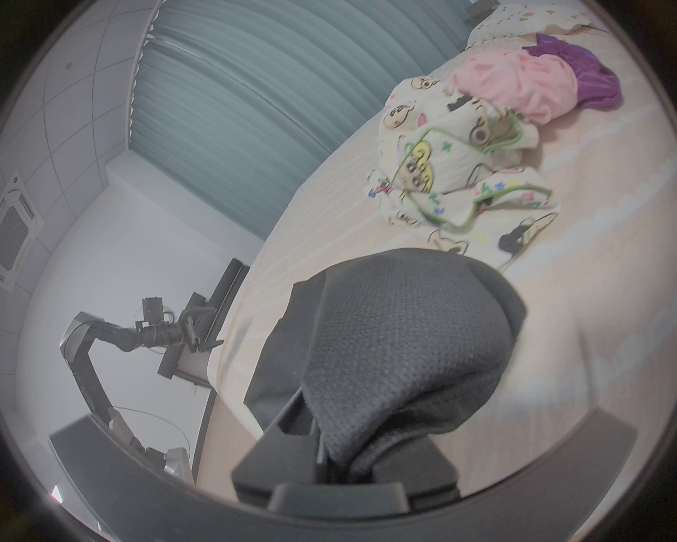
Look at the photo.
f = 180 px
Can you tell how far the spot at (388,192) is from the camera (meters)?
I'd estimate 0.190 meters.
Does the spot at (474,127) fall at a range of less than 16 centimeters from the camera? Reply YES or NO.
YES
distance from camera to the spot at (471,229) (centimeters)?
Estimated at 11.3 centimeters.
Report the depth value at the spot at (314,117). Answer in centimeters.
Estimated at 119.4 centimeters.
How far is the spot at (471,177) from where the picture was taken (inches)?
Maybe 4.2 inches.
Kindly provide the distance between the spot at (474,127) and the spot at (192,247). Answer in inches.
Somewhere around 114.5 inches.
